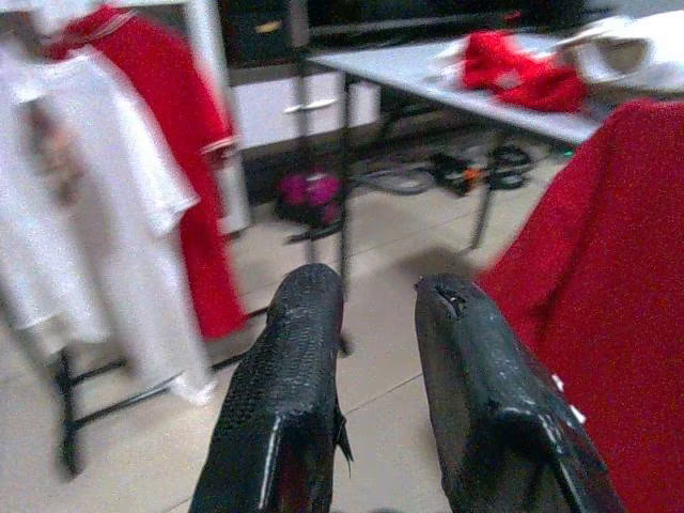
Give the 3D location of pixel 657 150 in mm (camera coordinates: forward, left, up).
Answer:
(279, -203, 69)

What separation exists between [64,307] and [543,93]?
876 millimetres

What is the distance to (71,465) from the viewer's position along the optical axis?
84.2 centimetres

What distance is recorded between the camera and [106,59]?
0.66 metres

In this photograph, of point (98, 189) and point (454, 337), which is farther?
point (98, 189)

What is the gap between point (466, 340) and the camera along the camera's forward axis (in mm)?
69

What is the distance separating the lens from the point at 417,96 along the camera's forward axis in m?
0.72

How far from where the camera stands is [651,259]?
29.0 cm

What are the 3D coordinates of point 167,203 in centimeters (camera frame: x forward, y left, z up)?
(71.2, 29.3, 8.6)

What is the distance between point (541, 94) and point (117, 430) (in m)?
1.02

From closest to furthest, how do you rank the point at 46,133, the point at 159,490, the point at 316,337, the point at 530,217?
the point at 316,337, the point at 530,217, the point at 46,133, the point at 159,490

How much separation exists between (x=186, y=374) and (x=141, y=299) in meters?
0.21

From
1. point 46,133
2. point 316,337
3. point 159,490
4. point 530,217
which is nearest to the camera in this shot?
point 316,337

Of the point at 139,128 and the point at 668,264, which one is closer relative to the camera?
the point at 668,264

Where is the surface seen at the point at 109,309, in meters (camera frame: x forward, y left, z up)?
(0.893, 0.487, -0.111)

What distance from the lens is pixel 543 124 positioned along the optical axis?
1.870ft

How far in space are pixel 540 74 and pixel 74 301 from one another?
86.8 cm

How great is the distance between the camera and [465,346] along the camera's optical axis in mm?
68

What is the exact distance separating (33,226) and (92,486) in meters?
0.51

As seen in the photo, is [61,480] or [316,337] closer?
[316,337]

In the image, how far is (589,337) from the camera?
0.34 m

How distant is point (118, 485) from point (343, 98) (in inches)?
35.50

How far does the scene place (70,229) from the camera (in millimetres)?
744
